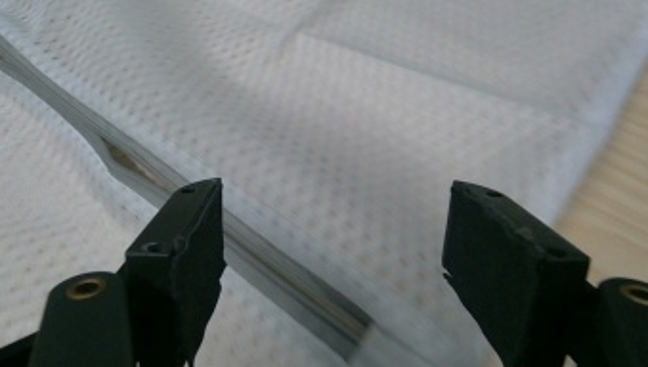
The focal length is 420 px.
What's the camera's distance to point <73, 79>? Approximately 19.4 centimeters
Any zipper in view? Yes
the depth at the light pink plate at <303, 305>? No light pink plate in view
